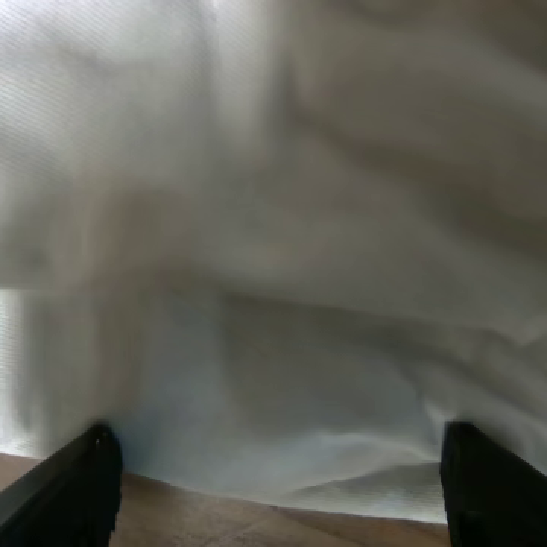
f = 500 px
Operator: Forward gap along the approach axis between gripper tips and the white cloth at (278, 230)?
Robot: 0.7 cm
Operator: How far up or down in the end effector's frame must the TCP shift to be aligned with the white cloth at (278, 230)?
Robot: up 4.2 cm
